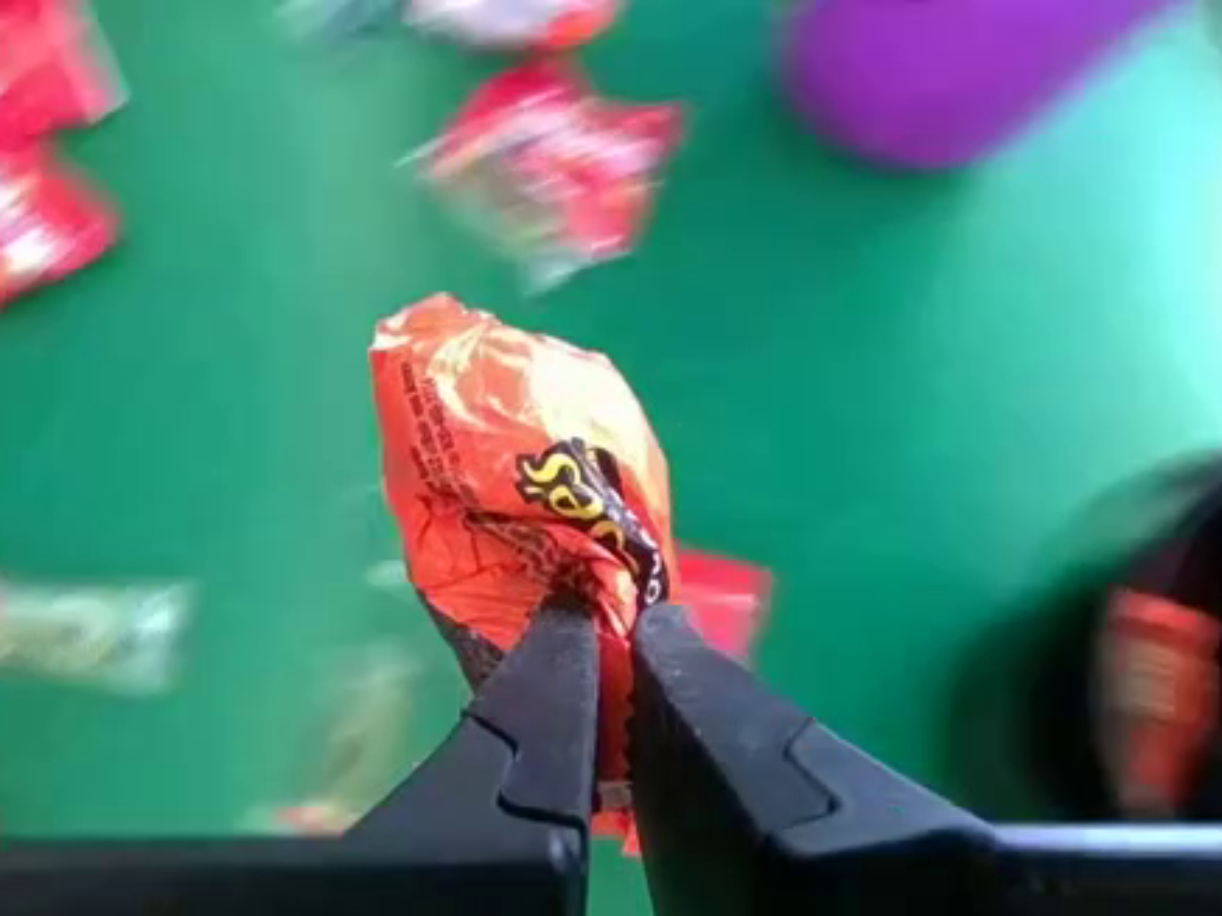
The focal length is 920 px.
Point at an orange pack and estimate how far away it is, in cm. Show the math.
Pixel: (525, 460)
Edge pixels: (407, 552), (668, 521)
Size in pixels = sqrt((668 - 407)^2 + (552 - 521)^2) = 263 px
Real size: about 3.3 cm
Depth = focal length * real size / size in pixels = 920 * 3.3 / 263 = 11.5 cm
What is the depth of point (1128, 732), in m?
0.21
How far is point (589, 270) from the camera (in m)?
0.36
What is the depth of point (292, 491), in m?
0.33
